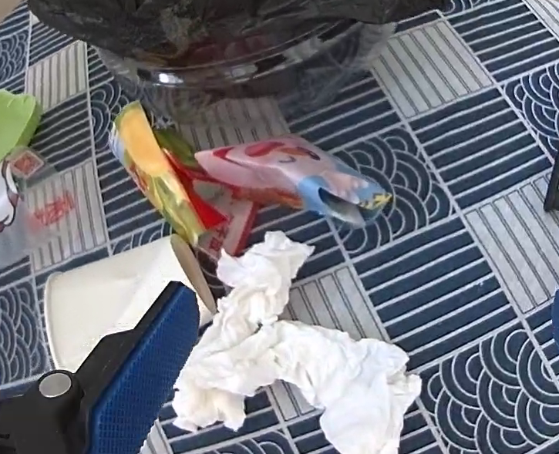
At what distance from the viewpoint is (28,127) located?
352mm

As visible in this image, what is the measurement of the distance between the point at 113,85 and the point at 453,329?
324 millimetres

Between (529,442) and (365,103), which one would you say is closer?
(529,442)

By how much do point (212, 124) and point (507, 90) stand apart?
8.22 inches

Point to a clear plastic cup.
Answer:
(1,208)

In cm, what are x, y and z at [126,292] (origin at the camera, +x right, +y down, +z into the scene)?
(-8.2, 3.6, 24.4)

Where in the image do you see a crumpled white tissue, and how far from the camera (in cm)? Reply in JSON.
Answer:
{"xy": [287, 339], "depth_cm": 24.9}

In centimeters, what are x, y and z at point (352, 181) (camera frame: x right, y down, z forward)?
(3.7, -2.3, 23.9)

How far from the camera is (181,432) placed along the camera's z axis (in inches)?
10.43

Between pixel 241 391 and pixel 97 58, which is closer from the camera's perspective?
pixel 241 391

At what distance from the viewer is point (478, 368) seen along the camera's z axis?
0.240m

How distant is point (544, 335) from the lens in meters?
0.235

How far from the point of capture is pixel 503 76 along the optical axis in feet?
0.983

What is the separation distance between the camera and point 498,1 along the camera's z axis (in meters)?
0.324

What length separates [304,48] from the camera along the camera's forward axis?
9.69 inches

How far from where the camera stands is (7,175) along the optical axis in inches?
10.92

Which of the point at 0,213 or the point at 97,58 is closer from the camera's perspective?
the point at 0,213

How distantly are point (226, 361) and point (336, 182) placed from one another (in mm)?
108

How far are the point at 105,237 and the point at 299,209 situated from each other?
5.58 inches
